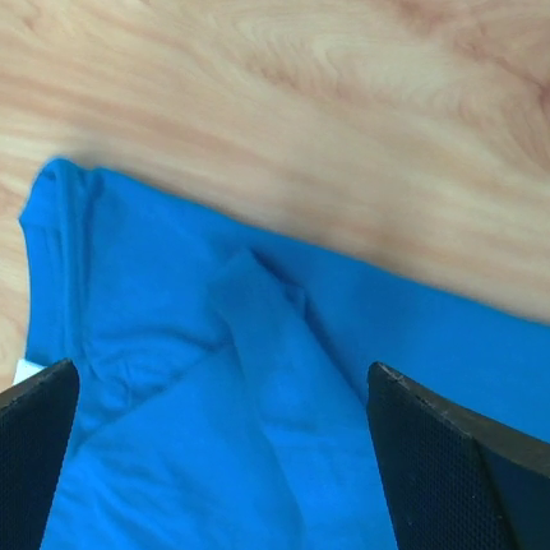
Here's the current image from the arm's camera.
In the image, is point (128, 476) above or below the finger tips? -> below
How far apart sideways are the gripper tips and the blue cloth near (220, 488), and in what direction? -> left: 0.1cm
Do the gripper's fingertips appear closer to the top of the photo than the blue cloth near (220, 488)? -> yes
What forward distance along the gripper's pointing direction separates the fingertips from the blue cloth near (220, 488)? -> approximately 0.6cm
